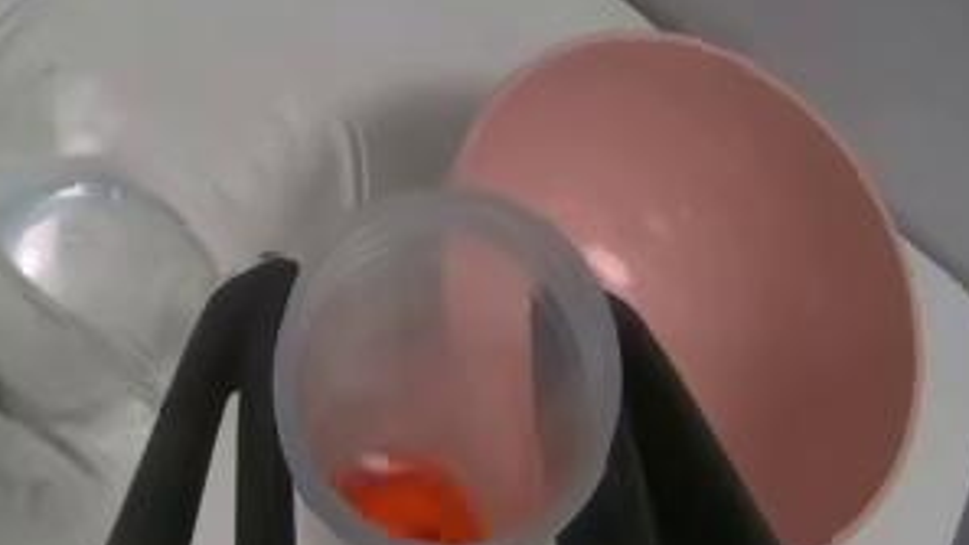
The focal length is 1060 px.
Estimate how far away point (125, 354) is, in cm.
29.1
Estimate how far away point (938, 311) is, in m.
0.40
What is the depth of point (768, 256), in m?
0.32
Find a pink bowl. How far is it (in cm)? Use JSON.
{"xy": [644, 135], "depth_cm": 31.4}
